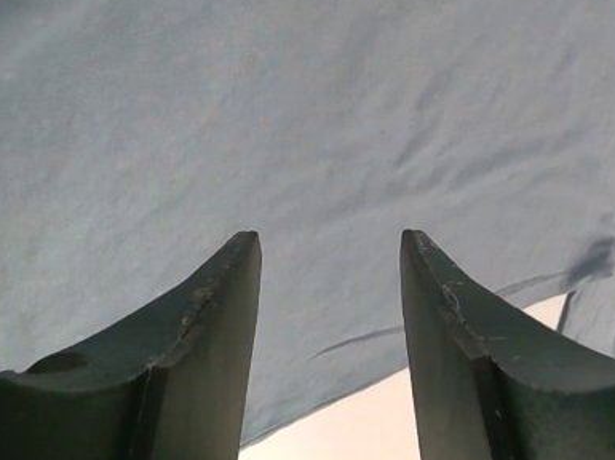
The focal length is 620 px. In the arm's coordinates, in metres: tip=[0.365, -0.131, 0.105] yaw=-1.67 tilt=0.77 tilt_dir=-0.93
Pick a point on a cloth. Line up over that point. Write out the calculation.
Cloth: at (508, 23)
Going straight down, the gripper lands at: (174, 135)
Error right in the image ≈ 0.175 m
Error up in the image ≈ 0.020 m
Image right, in the arm's axes = (cos(yaw), sin(yaw)) = (cos(-1.67), sin(-1.67)) = (-0.099, -0.995)
Image up, in the arm's axes = (-sin(yaw), cos(yaw)) = (0.995, -0.099)
Move = error right × image right + error up × image up = 0.175 × (-0.099, -0.995) + 0.020 × (0.995, -0.099) = (0.003, -0.176) m
Target = tip + move = (0.365, -0.131) + (0.003, -0.176) = (0.368, -0.307) m
Distance to move = √(0.003² + (-0.176)²) = 0.176 m
Lined up already (within 0.02 m)? 0.176 ≥ 0.02, so no
